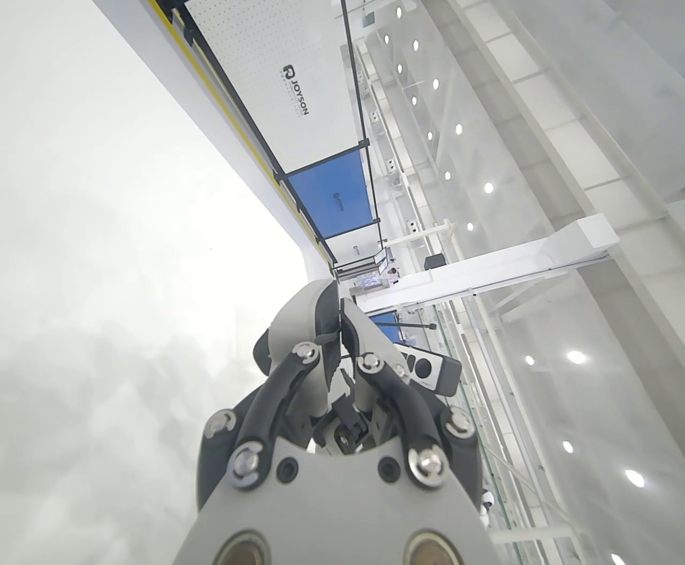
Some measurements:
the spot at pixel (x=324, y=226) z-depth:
3.24m
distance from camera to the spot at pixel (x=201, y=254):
0.33m
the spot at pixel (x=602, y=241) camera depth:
2.08m
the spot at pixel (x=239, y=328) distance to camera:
0.37m
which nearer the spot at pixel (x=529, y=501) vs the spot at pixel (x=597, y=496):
the spot at pixel (x=597, y=496)
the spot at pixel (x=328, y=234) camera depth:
3.41m
